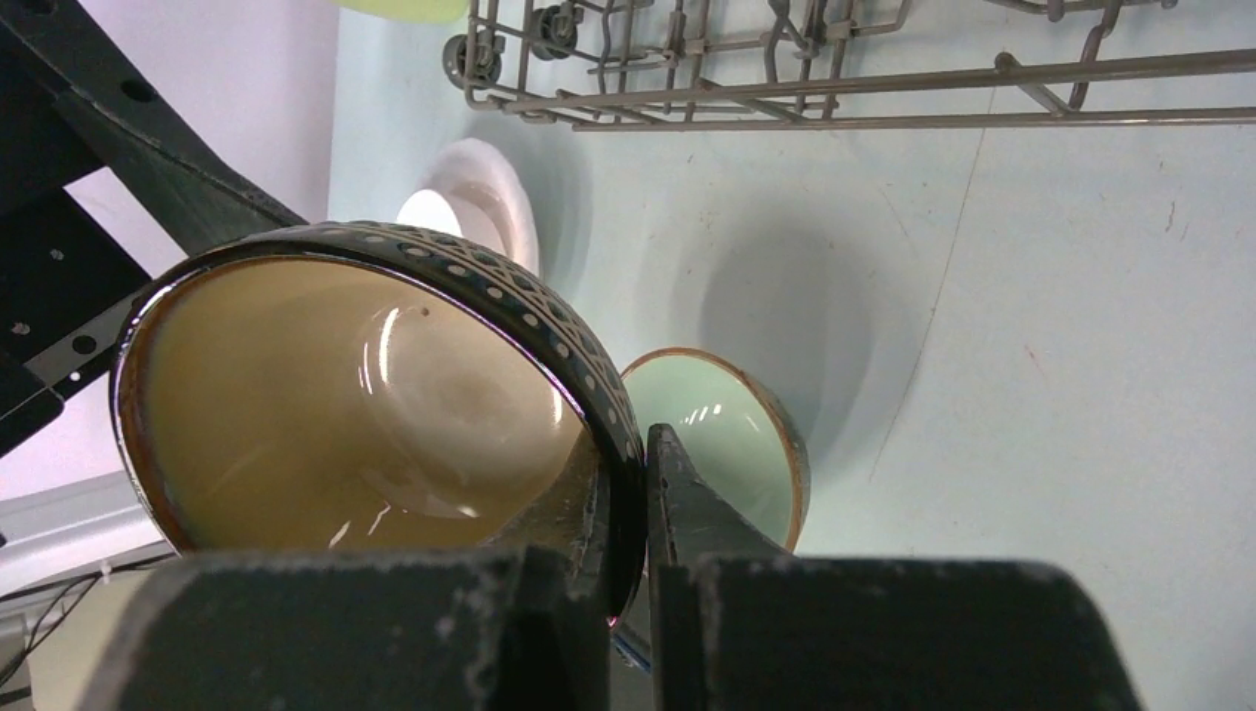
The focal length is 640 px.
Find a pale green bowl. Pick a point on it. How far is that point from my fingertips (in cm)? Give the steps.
Where the fingertips would meet: pixel (630, 433), depth ~ 14.9 cm
Pale green bowl: pixel (690, 391), depth ~ 31.9 cm
Ahead = object depth - fingertip depth = 31.9 - 14.9 = 17.0 cm
Right of the fingertips ~ 2.9 cm
Down from the fingertips ~ 0.0 cm
Distance = sqrt(ahead**2 + right**2 + down**2) = sqrt(17.0**2 + 2.9**2 + 0.0**2) = 17.2 cm
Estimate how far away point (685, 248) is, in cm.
36.6
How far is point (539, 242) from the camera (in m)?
0.459
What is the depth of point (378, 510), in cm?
16.4
